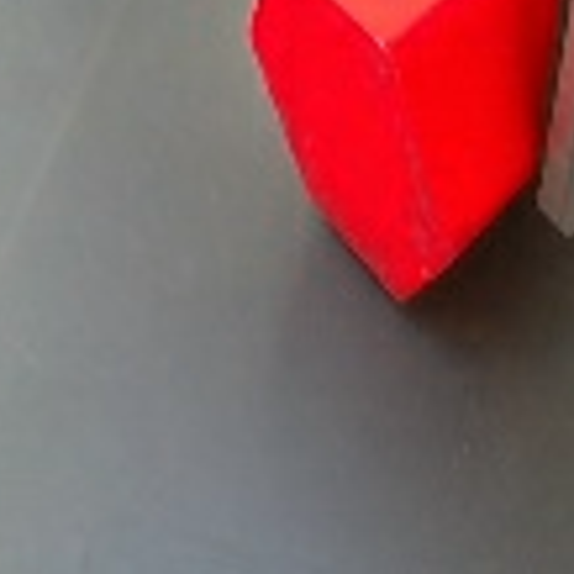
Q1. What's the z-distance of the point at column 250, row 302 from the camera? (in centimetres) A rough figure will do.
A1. 15

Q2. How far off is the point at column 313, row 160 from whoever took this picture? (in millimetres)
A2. 147

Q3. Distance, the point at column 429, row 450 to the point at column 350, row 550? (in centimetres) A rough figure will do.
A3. 2

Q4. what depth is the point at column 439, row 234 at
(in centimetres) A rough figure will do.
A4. 13

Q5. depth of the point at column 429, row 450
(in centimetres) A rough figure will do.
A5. 14

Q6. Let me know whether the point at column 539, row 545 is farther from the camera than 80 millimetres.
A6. Yes

